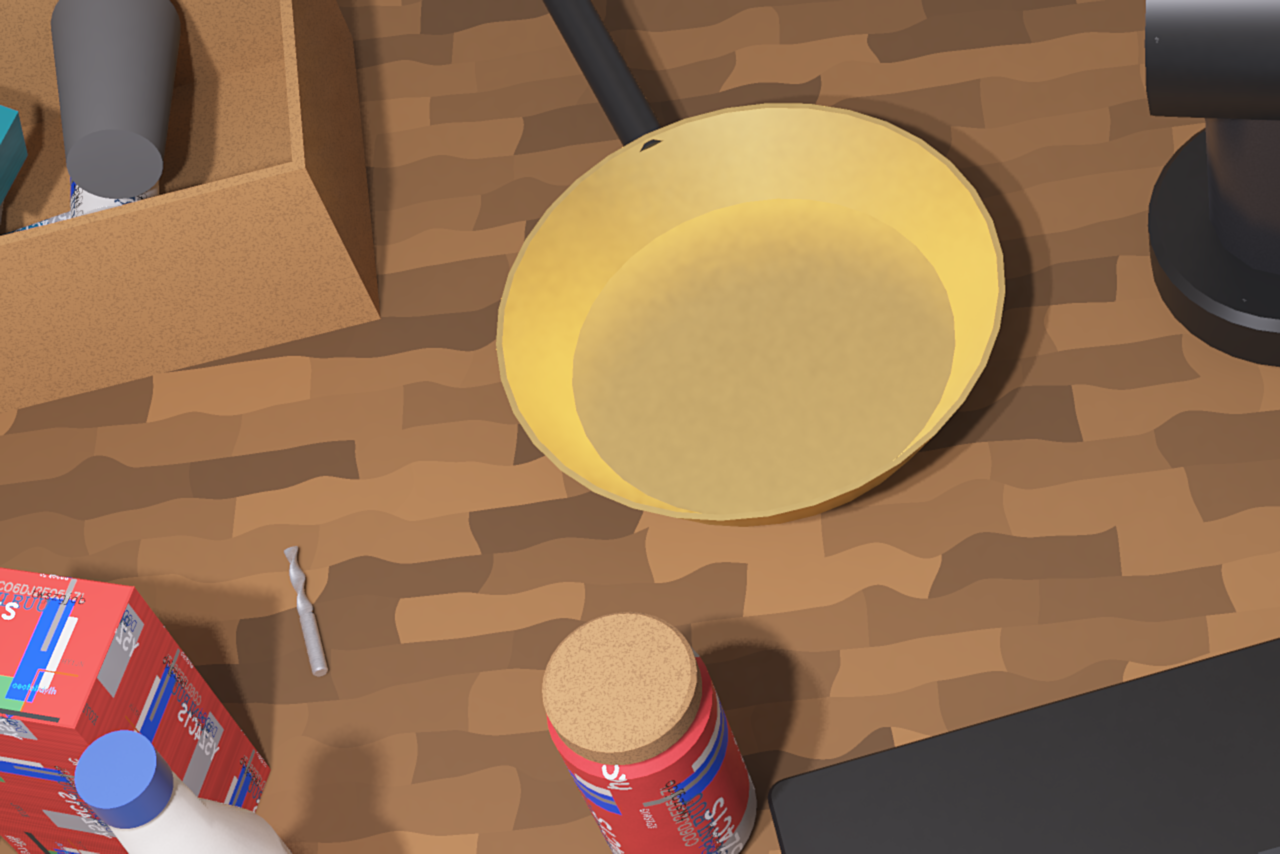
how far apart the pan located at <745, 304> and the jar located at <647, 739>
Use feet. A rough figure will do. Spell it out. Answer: One foot.
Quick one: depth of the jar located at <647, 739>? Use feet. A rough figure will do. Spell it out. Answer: Three feet.
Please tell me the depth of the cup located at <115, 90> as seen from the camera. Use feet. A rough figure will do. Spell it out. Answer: Four feet.
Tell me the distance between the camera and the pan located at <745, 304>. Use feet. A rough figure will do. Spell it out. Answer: Four feet.
